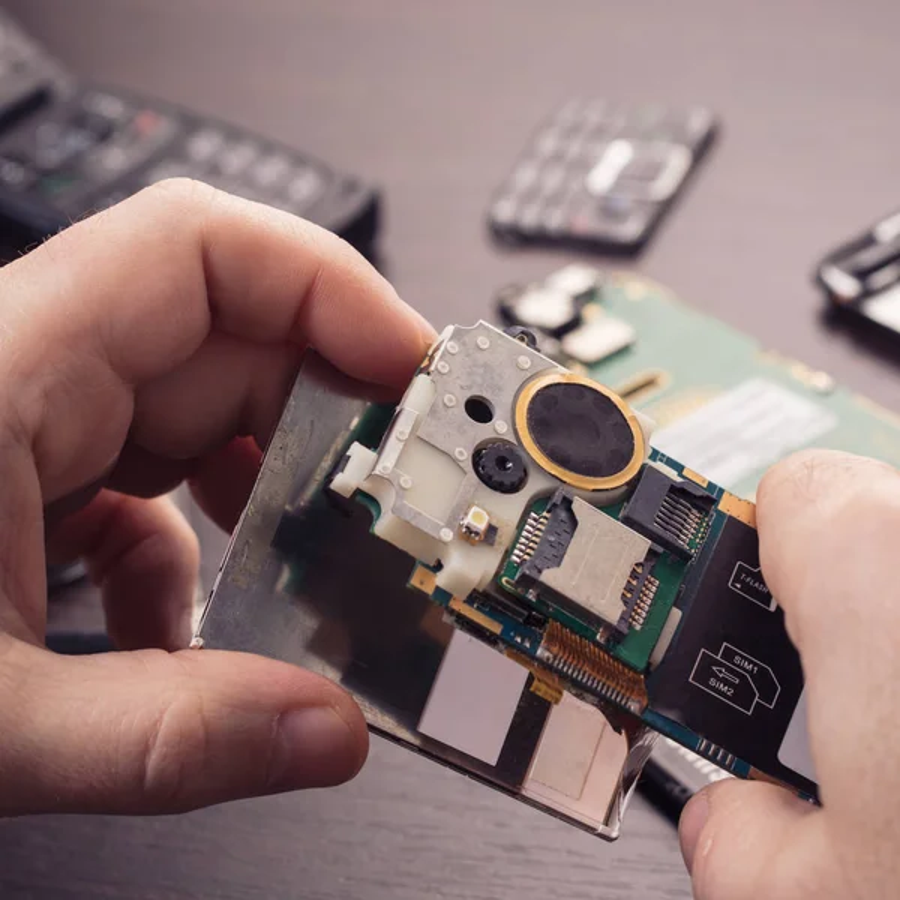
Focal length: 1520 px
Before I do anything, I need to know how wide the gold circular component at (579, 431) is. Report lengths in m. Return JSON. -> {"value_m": 0.018}
